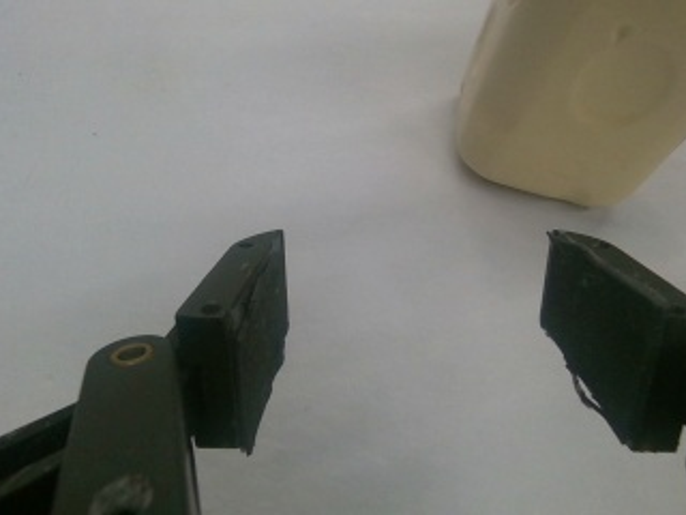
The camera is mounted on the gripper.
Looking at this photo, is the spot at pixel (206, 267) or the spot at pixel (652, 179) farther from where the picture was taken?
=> spot at pixel (652, 179)
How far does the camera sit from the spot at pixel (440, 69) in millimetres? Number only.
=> 260
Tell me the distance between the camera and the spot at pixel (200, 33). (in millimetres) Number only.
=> 246
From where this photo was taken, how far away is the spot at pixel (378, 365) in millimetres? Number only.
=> 150
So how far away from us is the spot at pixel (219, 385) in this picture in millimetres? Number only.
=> 71
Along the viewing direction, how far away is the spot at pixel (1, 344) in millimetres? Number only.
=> 139
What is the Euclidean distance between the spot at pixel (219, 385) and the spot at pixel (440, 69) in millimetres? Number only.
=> 238
